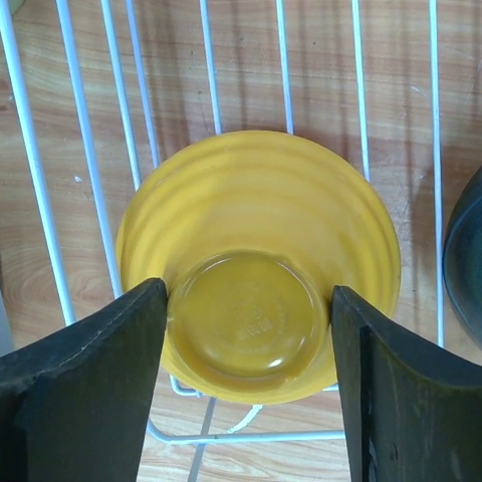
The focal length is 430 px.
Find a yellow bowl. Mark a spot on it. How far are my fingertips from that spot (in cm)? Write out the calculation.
Where the fingertips would meet: at (247, 291), depth ~ 14.9 cm
Yellow bowl: at (258, 226), depth ~ 14.4 cm
Forward = object depth - fingertip depth = 14.4 - 14.9 = -0.5 cm
Right of the fingertips ~ 0.4 cm
Down from the fingertips ~ -2.2 cm
Straight-line distance = sqrt(forward**2 + right**2 + down**2) = sqrt((-0.5)**2 + 0.4**2 + (-2.2)**2) = 2.3 cm
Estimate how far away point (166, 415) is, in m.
0.25
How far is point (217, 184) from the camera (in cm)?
15.1
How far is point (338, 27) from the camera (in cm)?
19.5
